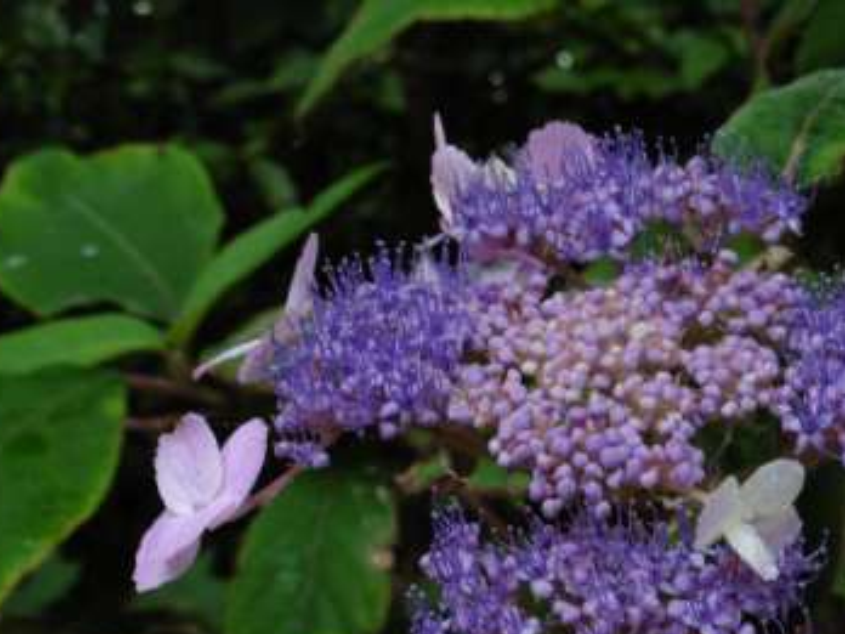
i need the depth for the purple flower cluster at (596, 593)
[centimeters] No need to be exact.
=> 36cm
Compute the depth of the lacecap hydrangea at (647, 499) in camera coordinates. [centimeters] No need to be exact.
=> 37cm
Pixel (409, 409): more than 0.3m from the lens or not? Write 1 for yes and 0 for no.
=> 1
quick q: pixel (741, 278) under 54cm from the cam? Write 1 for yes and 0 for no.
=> 1
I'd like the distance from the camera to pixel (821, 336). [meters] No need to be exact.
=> 0.38m
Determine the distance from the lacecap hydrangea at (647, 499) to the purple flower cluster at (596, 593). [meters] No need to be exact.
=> 0.02m
